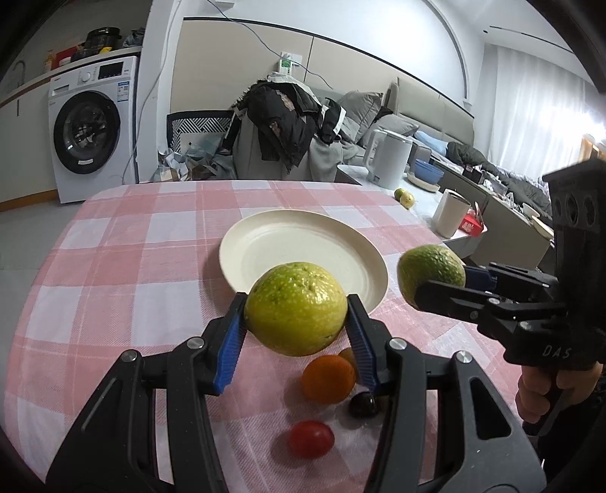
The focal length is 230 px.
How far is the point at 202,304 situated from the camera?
21.3 centimetres

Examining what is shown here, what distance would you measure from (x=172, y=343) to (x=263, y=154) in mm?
1032

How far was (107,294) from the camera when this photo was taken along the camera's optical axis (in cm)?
18.4

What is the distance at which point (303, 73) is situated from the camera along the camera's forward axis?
154.9cm

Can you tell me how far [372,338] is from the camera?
0.267ft

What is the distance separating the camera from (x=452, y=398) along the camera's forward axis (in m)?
0.05

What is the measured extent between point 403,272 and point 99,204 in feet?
1.53

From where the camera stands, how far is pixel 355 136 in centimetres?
141.5

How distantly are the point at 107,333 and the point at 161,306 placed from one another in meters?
0.07

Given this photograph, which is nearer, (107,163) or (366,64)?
(107,163)

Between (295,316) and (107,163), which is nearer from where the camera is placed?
(295,316)

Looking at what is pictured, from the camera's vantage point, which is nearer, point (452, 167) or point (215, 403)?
point (215, 403)

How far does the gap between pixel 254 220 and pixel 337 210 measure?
181mm

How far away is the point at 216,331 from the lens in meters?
0.08

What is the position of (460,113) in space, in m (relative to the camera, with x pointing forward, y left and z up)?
(2.247, -2.208, 1.675)

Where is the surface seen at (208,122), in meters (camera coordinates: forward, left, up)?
(1.540, 0.677, 0.879)

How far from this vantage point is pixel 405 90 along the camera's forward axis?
1.78 m
